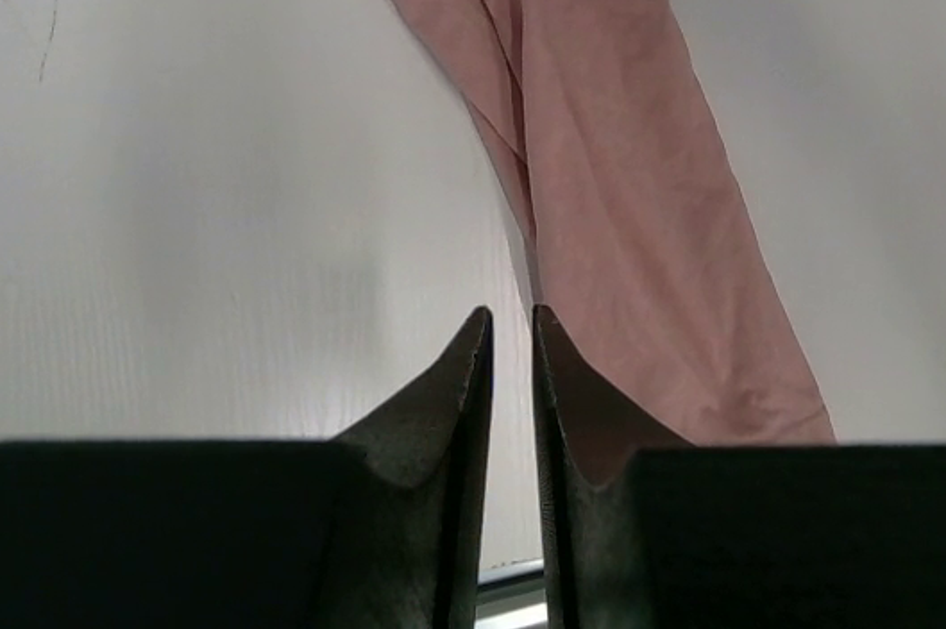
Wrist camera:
Determine whether the strip at pixel (628, 277) is positioned to the right of the gripper in the frame.
Yes
What is the forward (approach-axis) distance from the jaw tips to the strip at pixel (628, 277)? Use millimetres. Roughly is fine. Write numbers in words.
One hundred twenty-three millimetres
